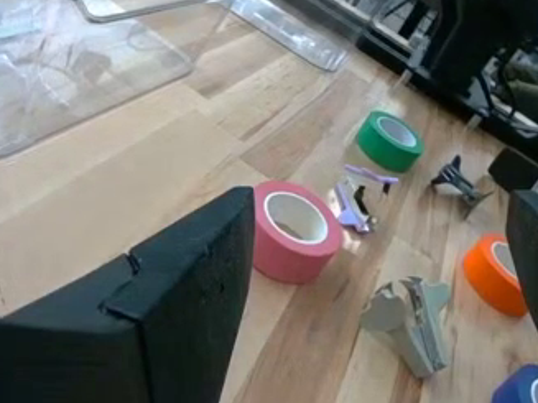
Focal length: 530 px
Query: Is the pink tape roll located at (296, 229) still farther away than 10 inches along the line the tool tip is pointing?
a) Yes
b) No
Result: b
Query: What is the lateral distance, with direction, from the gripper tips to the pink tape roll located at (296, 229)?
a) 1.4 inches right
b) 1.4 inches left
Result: b
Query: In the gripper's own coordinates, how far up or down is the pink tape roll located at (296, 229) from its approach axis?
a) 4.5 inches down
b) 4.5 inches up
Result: a
